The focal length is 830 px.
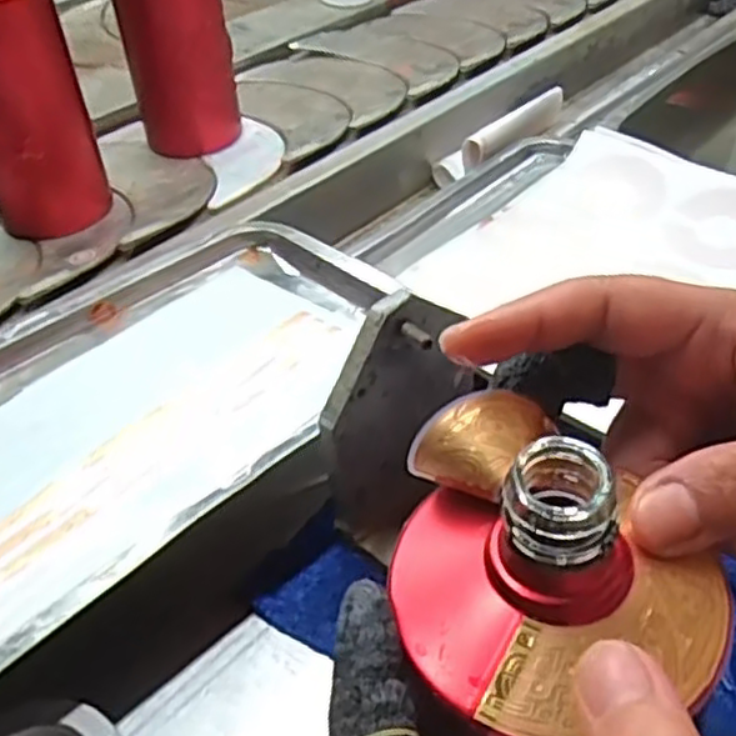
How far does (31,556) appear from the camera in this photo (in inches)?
15.01

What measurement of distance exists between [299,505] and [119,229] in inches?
11.30

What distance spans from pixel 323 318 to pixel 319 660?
19.2 centimetres

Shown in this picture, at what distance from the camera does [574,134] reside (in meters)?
0.716

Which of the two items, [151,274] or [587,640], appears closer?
[587,640]

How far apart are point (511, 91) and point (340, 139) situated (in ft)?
0.609

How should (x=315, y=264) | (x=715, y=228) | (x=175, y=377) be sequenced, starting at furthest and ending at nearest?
(x=715, y=228), (x=315, y=264), (x=175, y=377)

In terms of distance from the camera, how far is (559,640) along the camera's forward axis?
189mm

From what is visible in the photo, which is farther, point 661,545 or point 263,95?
point 263,95

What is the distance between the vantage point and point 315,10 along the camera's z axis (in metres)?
0.922

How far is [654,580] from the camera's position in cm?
19.7

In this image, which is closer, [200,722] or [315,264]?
[200,722]

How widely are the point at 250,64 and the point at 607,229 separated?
15.91 inches

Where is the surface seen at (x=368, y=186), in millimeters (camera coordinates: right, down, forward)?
(0, -163, 729)

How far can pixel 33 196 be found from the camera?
1.984 feet

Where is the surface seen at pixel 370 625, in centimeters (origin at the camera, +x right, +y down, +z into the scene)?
(0.1, 5.9, 19.7)

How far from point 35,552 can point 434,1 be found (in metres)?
0.775

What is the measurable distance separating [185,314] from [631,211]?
0.354 metres

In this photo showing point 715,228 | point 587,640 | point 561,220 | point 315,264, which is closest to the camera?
point 587,640

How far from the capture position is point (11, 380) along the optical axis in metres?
0.480

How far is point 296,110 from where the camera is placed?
0.763m

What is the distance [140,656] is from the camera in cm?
40.0

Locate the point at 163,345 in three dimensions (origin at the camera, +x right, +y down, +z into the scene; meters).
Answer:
(-0.119, -0.014, 0.493)
